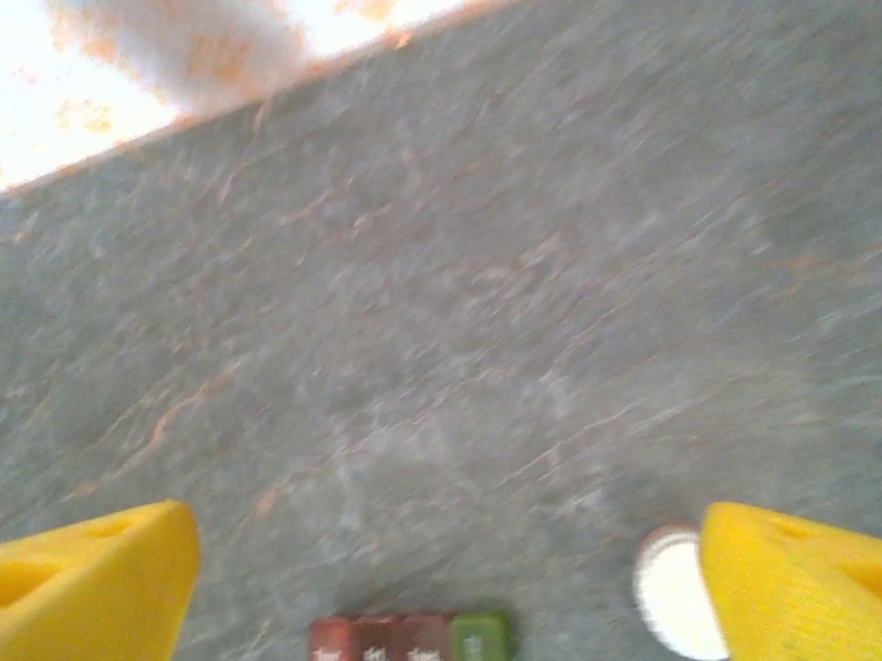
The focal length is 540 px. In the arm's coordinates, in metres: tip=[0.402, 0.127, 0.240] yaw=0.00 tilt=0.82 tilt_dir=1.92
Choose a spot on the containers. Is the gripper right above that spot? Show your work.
Containers: pixel (409, 638)
Going straight down, the gripper lands at: (588, 503)
Gap right in the picture: about -0.097 m
Gap up in the picture: about -0.070 m
Picture right, in the arm's axes = (cos(yaw), sin(yaw)) = (cos(0.00), sin(0.00)) = (1.000, 0.000)
Picture up, in the arm's axes = (-sin(yaw), cos(yaw)) = (0.000, 1.000)
Move = gap right * picture right + gap up * picture up = -0.097 * (1.000, 0.000) + (-0.070) * (0.000, 1.000) = (-0.097, -0.070) m
Target = tip + move = (0.402, 0.127) + (-0.097, -0.070) = (0.305, 0.057) m
Distance to move = sqrt((-0.097)^2 + (-0.070)^2) = 0.120 m
Lined up (within 0.02 m)? 0.120 >= 0.02, so no
